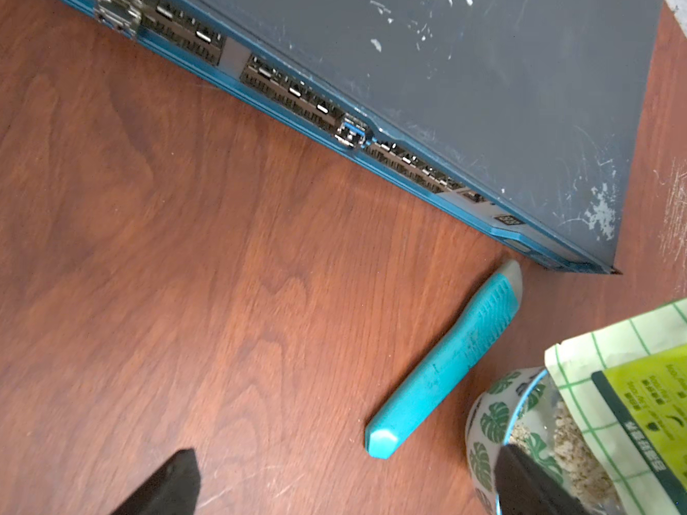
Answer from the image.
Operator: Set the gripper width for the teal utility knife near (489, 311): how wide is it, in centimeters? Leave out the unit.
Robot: 2.7
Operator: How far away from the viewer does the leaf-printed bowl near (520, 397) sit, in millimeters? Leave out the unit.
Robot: 199
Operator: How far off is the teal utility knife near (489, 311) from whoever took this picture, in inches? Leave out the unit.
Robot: 9.2
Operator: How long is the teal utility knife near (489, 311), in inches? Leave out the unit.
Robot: 6.0
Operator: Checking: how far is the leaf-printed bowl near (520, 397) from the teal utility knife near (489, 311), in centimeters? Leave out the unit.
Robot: 5.4
